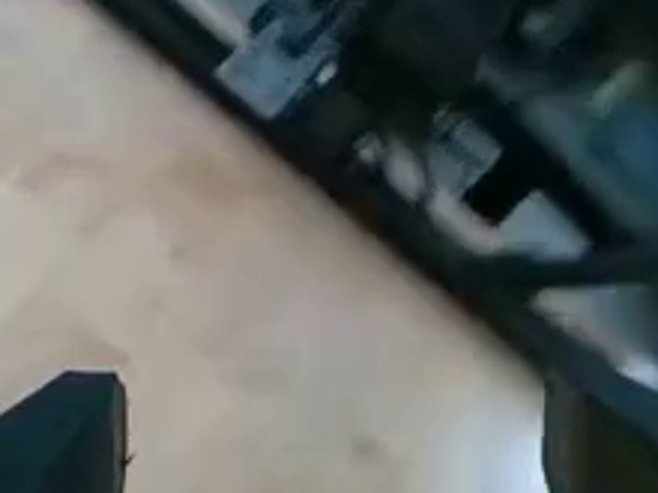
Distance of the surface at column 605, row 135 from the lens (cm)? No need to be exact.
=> Close to 104 cm.
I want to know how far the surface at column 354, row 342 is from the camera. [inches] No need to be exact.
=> Somewhere near 21 in.
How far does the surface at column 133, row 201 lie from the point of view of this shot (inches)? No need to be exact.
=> 19 in or so.
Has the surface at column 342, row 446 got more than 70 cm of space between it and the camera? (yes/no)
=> no
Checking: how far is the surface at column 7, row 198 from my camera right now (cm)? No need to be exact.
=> Maybe 42 cm.
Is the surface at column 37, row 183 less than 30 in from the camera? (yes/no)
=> yes
